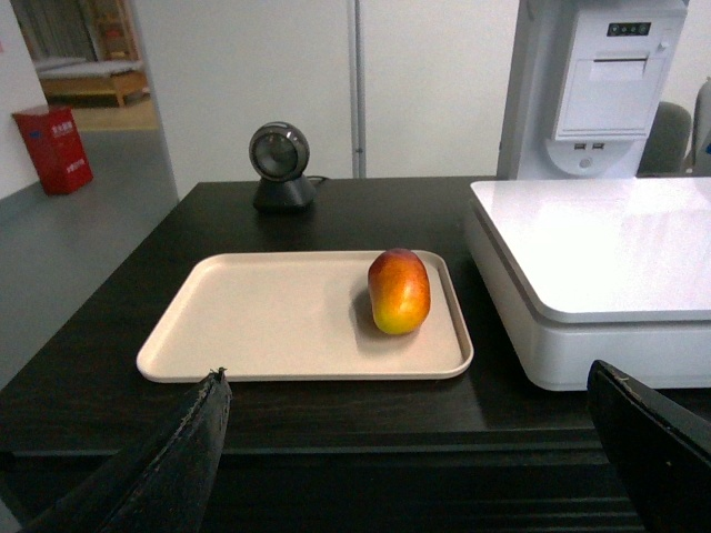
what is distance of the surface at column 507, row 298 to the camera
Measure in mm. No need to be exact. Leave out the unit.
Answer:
408
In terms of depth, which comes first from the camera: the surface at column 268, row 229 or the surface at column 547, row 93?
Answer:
surface at column 547, row 93
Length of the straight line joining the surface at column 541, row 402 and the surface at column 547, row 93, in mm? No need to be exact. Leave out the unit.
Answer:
404
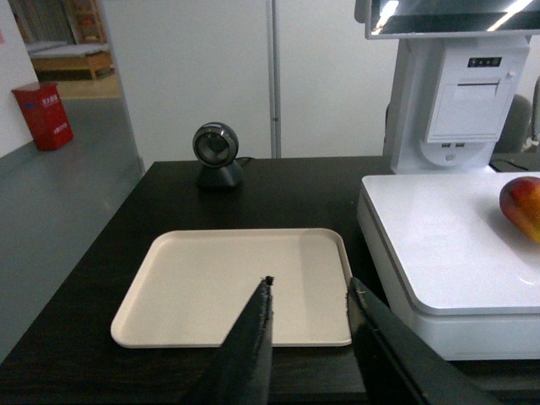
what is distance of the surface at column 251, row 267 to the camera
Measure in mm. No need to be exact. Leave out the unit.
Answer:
505
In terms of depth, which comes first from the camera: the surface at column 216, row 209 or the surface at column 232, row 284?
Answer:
surface at column 232, row 284
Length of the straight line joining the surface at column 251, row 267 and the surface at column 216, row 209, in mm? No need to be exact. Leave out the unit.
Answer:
186
